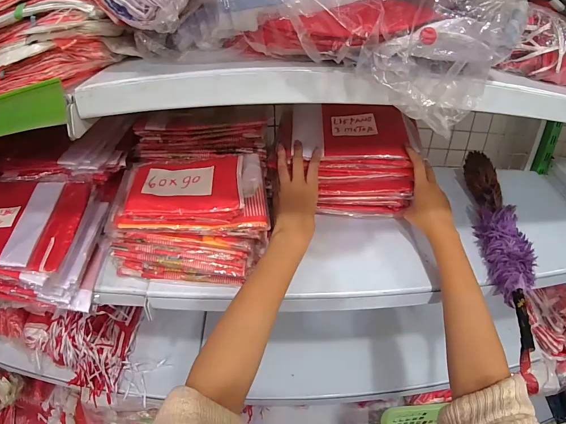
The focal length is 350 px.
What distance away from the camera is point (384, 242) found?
54.6 centimetres

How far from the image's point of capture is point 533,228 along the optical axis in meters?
0.590

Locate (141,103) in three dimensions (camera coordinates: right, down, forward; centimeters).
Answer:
(-13.1, -9.8, 29.0)

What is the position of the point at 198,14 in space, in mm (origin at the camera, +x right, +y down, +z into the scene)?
(-88, -199, 306)

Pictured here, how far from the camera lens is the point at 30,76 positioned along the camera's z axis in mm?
287

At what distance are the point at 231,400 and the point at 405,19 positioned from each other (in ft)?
1.311

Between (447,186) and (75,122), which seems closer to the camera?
(75,122)

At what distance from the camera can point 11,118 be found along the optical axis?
1.204 feet

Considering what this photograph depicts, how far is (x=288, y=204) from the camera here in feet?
1.671

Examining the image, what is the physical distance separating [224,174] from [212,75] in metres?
0.220

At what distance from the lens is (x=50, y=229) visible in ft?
1.427

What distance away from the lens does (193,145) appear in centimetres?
54.0

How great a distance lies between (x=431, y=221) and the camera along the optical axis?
47.8cm

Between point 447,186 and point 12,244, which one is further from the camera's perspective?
point 447,186

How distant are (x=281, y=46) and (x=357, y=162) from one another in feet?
1.025

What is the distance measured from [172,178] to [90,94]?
0.697ft

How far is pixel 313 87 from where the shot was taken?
28.3cm

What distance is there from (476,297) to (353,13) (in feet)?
1.240

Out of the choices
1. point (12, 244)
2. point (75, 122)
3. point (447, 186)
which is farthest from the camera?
point (447, 186)

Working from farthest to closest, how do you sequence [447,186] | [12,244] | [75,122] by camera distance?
1. [447,186]
2. [12,244]
3. [75,122]

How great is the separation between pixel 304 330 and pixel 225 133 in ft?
1.707

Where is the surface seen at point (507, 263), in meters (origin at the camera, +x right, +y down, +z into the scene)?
(0.339, 0.080, 0.446)
